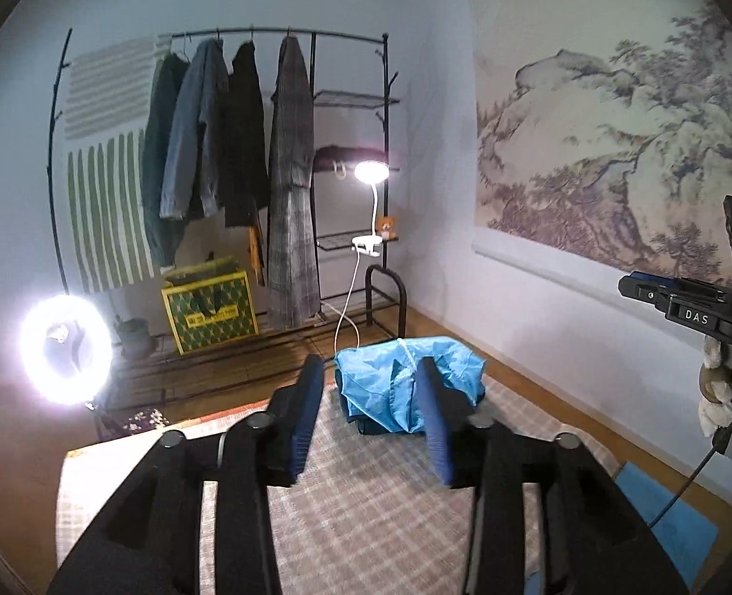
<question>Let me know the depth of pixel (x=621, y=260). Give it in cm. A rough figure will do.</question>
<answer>72 centimeters</answer>
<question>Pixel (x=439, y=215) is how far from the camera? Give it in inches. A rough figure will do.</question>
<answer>60 inches</answer>
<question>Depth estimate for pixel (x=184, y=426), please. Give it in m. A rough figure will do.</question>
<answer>0.58 meters</answer>
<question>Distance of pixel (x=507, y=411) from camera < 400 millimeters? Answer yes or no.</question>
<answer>no</answer>
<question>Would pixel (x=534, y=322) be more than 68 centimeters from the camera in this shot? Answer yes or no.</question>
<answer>yes</answer>
